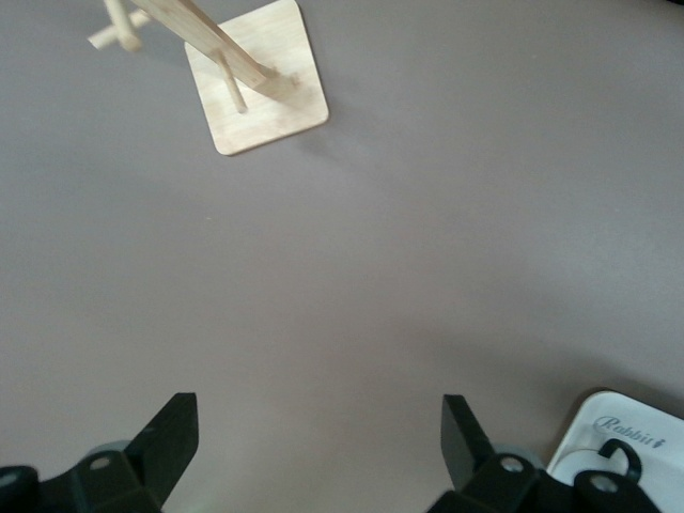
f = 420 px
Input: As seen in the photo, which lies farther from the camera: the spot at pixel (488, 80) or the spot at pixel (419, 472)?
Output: The spot at pixel (419, 472), I'd say.
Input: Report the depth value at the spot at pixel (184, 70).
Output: I'd say 56.3 centimeters.
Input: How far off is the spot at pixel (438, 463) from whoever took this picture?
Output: Estimated at 58.6 centimeters.
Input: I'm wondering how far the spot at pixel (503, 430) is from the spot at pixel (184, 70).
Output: Best guess: 66.1 centimeters.
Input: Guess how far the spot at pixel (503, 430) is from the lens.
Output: 56.6 centimeters, roughly.
